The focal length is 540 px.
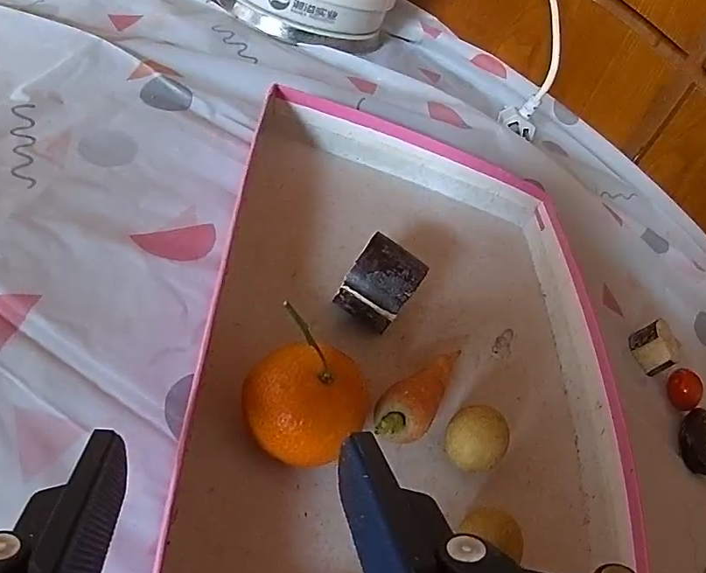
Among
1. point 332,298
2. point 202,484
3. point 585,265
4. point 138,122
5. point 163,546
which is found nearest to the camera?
point 163,546

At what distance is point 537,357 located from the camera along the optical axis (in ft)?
0.874

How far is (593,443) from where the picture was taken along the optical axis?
23.0 centimetres

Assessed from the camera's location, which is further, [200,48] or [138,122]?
[200,48]

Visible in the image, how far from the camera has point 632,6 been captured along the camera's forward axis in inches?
16.61

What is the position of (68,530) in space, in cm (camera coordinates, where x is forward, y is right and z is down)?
(7.0, -4.3, 3.9)

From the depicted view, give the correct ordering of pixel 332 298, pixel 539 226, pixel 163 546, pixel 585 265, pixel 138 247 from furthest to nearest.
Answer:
1. pixel 585 265
2. pixel 539 226
3. pixel 332 298
4. pixel 138 247
5. pixel 163 546

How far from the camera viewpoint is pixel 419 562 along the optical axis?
0.075 meters

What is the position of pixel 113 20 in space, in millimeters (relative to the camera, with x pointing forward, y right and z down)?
(326, -163, -196)

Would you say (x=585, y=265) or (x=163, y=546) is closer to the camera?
(x=163, y=546)

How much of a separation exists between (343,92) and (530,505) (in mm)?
270

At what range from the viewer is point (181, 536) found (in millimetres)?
141

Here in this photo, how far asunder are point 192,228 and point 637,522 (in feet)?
0.761

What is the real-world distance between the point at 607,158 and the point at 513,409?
1.212ft

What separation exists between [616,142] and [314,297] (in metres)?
0.445

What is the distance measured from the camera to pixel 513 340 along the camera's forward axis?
266 millimetres

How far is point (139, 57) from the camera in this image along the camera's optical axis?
0.958 ft

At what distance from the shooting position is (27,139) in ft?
0.720

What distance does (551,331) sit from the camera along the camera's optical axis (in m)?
0.286

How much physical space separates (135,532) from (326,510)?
0.063m

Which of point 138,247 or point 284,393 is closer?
point 284,393

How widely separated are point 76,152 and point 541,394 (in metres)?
0.253

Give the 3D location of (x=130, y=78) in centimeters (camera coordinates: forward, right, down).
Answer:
(27.8, -12.4, -12.4)
